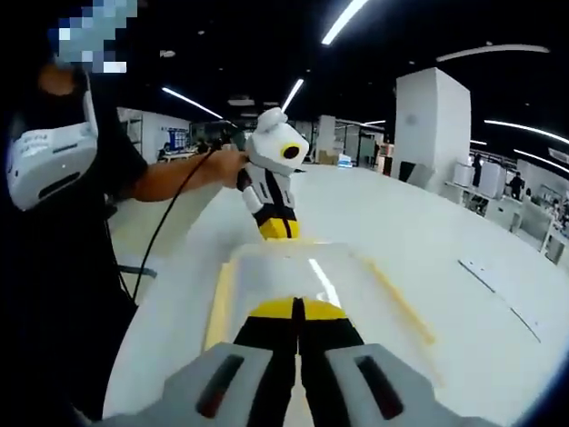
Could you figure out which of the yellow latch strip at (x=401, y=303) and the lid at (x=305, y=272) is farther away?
lid
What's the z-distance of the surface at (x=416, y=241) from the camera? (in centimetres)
37.7
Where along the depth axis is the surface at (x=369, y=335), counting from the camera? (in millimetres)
169
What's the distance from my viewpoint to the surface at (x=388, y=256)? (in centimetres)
32.3
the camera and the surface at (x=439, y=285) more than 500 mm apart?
No.
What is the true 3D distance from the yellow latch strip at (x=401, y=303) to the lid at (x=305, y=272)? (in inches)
6.1
